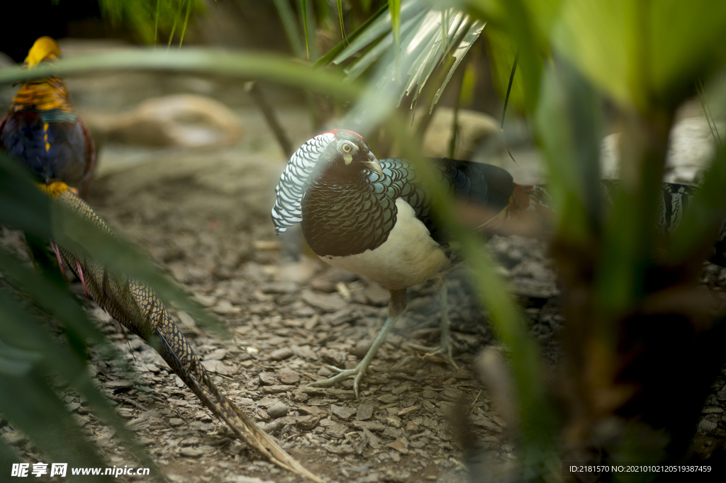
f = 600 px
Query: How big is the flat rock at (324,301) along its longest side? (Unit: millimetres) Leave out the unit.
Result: 38
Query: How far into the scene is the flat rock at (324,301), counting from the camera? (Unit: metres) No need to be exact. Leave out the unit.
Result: 0.51
